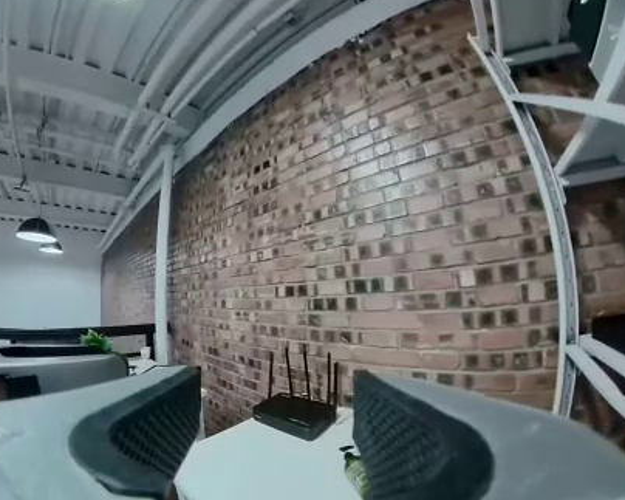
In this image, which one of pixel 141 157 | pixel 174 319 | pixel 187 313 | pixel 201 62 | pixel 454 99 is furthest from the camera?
pixel 141 157

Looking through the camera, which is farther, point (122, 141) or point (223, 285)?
point (122, 141)

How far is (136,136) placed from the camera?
1.856 m

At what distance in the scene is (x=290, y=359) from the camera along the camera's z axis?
0.946m

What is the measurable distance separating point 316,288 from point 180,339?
132.8cm

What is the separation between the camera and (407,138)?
76.7 cm

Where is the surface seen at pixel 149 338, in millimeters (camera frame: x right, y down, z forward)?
(-1276, 707, 1509)

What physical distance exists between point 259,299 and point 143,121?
6.036ft

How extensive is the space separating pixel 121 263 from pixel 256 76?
11.435 feet

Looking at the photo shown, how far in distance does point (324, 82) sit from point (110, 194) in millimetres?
3242

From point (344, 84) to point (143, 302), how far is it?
8.917 feet

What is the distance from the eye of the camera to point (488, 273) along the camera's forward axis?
1.956 feet

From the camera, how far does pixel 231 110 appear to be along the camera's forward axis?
1441 mm

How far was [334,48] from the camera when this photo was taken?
980 millimetres

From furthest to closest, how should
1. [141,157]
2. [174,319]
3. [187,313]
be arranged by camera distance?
[141,157]
[174,319]
[187,313]

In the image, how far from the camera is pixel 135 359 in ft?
3.948

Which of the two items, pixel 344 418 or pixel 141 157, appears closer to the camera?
pixel 344 418

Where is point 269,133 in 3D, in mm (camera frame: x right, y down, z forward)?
(-218, -634, 1184)

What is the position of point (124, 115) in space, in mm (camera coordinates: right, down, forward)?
(-1473, -1120, 1376)

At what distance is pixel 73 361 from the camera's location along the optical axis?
0.085 m

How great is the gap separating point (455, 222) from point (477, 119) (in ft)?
1.129

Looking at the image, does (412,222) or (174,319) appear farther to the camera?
(174,319)

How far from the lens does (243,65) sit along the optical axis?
1.545 metres
